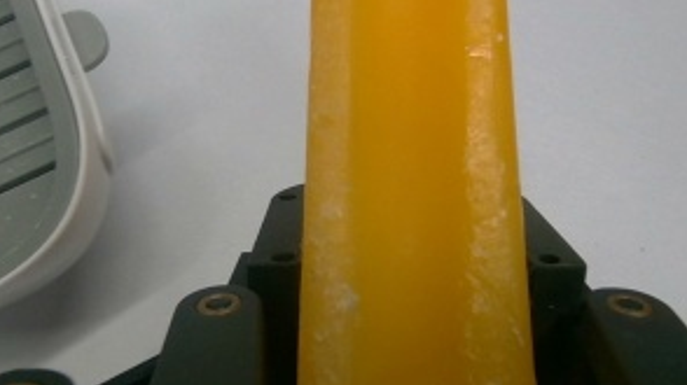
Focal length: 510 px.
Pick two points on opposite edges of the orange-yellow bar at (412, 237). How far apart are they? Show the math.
Physical span ≈ 3.3 cm
Endpoints: (304, 237), (522, 237)
Span in the image = 522 - 304 = 218 px
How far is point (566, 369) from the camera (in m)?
0.084
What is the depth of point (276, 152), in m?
0.197
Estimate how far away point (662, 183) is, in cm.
22.9
